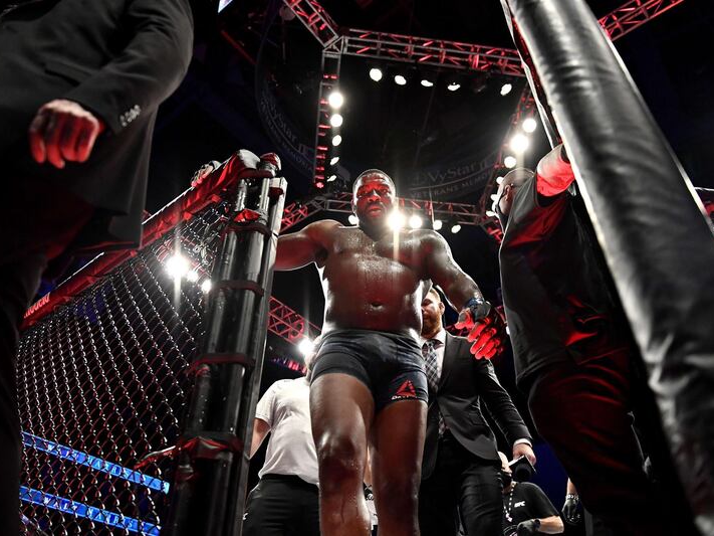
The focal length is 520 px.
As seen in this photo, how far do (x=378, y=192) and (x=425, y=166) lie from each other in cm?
873

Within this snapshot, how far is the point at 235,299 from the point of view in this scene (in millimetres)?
1451

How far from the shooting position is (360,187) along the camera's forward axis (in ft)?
10.4

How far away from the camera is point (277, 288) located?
1363 cm

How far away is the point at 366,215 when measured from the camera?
3023 millimetres

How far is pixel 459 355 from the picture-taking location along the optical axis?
12.8ft

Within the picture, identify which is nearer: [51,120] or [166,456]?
[51,120]

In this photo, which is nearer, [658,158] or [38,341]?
[658,158]

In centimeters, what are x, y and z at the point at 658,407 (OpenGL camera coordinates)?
(37, -17, -65)

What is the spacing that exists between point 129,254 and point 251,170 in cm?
84

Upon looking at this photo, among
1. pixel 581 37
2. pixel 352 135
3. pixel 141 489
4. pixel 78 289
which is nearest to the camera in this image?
pixel 581 37

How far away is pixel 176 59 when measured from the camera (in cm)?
127

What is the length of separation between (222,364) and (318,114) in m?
7.77

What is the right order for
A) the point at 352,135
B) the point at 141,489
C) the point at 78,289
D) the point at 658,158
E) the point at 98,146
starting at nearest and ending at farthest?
the point at 658,158 < the point at 98,146 < the point at 78,289 < the point at 141,489 < the point at 352,135

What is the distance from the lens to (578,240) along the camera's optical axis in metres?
2.07

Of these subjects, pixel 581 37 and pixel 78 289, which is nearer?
pixel 581 37

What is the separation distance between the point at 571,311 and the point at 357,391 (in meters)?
0.92

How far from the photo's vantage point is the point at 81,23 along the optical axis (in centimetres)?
121

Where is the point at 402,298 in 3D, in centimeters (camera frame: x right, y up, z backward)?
(23, -15, -264)

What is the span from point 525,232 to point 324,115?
6.97 metres

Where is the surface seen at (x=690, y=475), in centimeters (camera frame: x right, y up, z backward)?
(36, -23, -58)

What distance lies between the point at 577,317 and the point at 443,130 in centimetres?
1079

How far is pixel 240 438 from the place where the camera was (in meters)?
1.26
